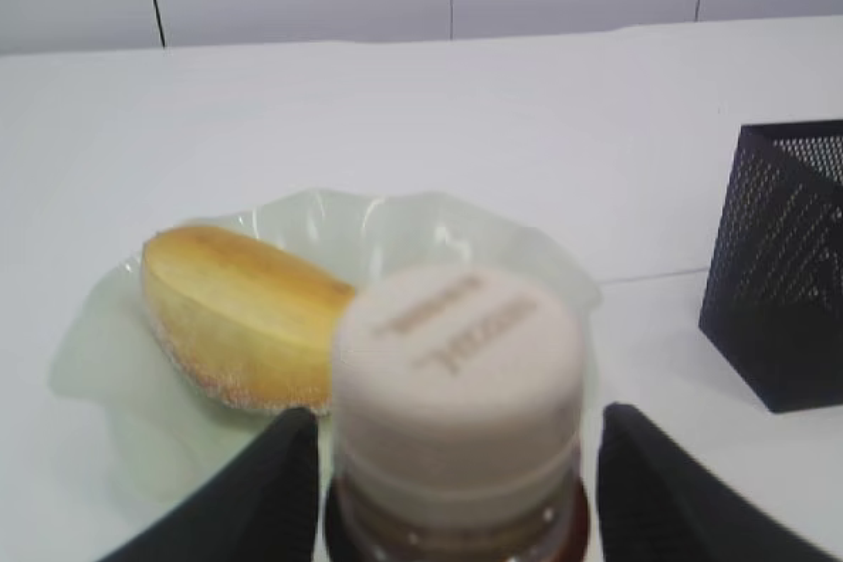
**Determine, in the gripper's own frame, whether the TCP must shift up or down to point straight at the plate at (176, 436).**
Down

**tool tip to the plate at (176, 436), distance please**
About 7.9 in

